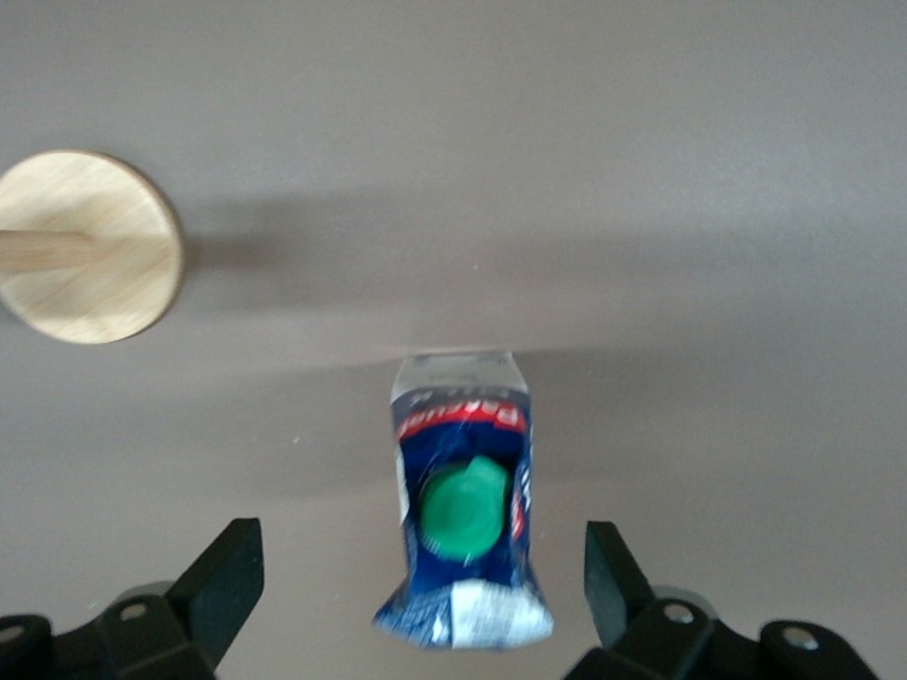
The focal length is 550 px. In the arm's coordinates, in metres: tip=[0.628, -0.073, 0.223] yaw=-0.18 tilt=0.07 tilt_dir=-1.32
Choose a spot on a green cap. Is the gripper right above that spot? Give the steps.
Green cap: pixel (461, 503)
Where the gripper would land: (426, 508)
Gap right in the image ≈ 0.012 m
Gap up in the image ≈ 0.001 m
Image right, in the arm's axes = (cos(yaw), sin(yaw)) = (cos(-0.18), sin(-0.18)) = (0.984, -0.179)
Image up, in the arm's axes = (-sin(yaw), cos(yaw)) = (0.179, 0.984)
Move = gap right × image right + gap up × image up = 0.012 × (0.984, -0.179) + 0.001 × (0.179, 0.984) = (0.012, -0.001) m
Target = tip + move = (0.628, -0.073) + (0.012, -0.001) = (0.640, -0.074) m
Length of the move = √(0.012² + (-0.001)²) = 0.012 m
Lined up (within 0.02 m)? 0.012 < 0.02, so yes
